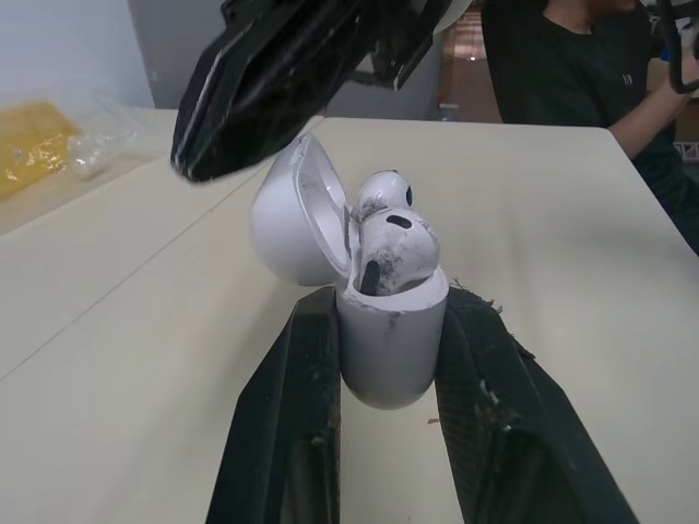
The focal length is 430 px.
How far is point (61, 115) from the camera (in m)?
0.49
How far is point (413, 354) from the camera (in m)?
0.07
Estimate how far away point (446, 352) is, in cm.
7.6
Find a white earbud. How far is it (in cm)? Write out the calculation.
Position in the image: (399, 242)
Edges: (362, 252), (438, 252)
Size in the image = 438 − 362 = 76 px
Physical size ≈ 1.4 cm
Depth = focal length × physical size ÷ size in the image = 430 × 1.4 ÷ 76 = 7.9 cm
